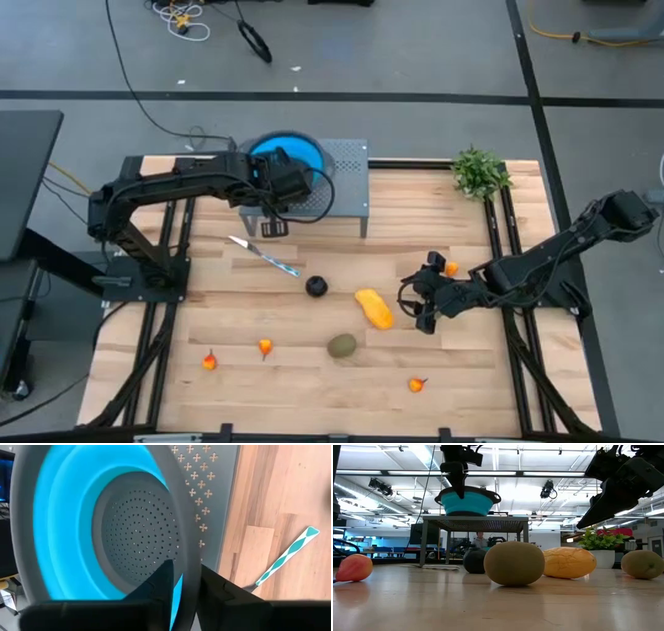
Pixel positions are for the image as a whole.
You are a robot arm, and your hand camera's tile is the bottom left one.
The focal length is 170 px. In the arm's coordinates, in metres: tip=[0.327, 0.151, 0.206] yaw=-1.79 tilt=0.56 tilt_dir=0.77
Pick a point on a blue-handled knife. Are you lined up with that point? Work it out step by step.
Blue-handled knife: at (289, 556)
Where the gripper would land: (206, 556)
Gap right in the picture ≈ 0.090 m
Gap up in the picture ≈ -0.015 m
Picture right, in the arm's axes = (cos(yaw), sin(yaw)) = (cos(-1.79), sin(-1.79)) = (-0.217, -0.976)
Picture up, in the arm's axes = (-sin(yaw), cos(yaw)) = (0.976, -0.217)
Move = gap right × picture right + gap up × picture up = 0.090 × (-0.217, -0.976) + (-0.015) × (0.976, -0.217) = (-0.034, -0.085) m
Goal = tip + move = (0.327, 0.151) + (-0.034, -0.085) = (0.293, 0.066) m
Distance to move = √((-0.034)² + (-0.085)²) = 0.092 m
Lined up (within 0.02 m)? 0.092 ≥ 0.02, so no
